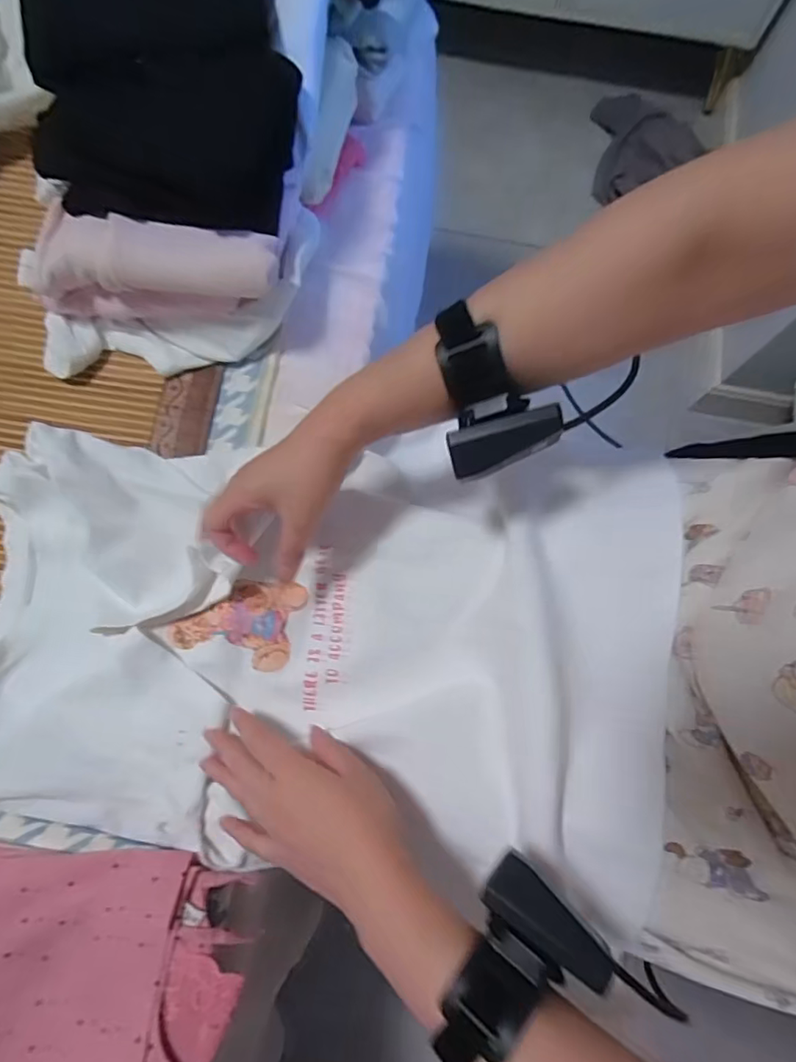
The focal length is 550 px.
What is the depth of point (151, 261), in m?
0.45
